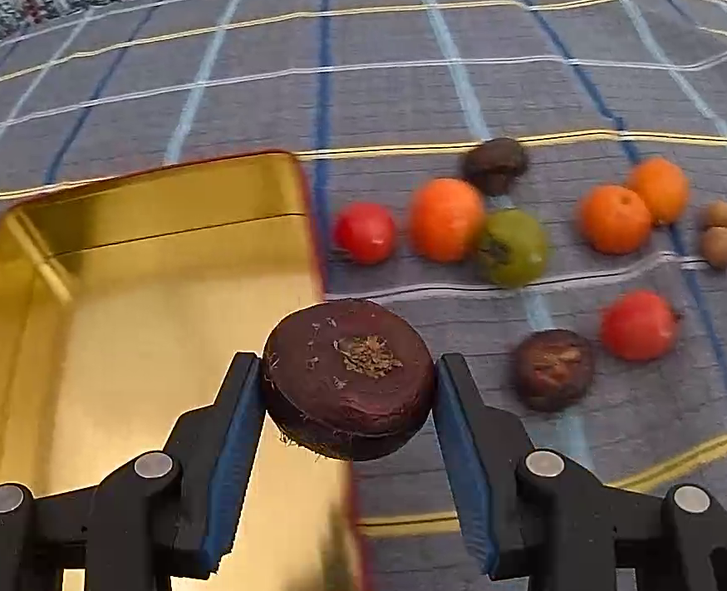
Question: how much farther is the point at (377, 248) compared to the point at (424, 559)
(in cm) Leave out the unit.
Answer: 6.7

Question: how much farther is the point at (255, 108) compared to the point at (434, 536)
(in cm) Leave out the unit.
Answer: 16.2

Question: how much farther is the point at (562, 25) compared to the point at (372, 436)
(in cm) Leave out the unit.
Answer: 30.5

Question: I want to know how far the point at (665, 360) is from the camera. (in cm) Leave out the unit.
Answer: 21.2

